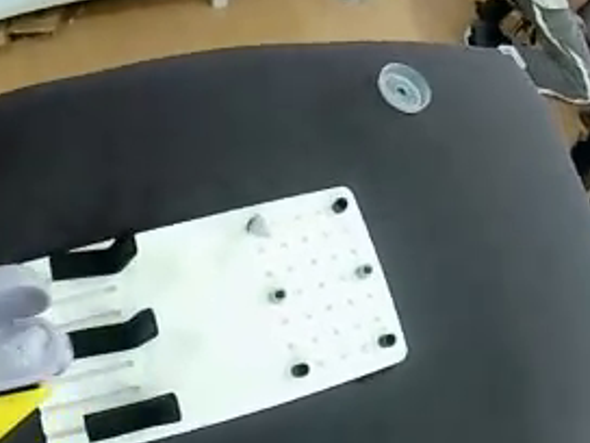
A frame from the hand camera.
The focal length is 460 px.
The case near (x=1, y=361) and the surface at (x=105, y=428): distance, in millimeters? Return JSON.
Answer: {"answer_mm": 170}
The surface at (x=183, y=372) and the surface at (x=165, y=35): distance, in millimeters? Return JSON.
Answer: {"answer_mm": 1332}
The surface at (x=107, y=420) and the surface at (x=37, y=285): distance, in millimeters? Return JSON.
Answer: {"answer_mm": 184}
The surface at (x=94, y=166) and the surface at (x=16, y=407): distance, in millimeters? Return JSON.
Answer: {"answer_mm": 275}
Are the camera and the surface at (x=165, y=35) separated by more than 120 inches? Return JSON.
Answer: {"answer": false}
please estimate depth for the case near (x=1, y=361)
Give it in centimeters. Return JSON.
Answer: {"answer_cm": 12.8}
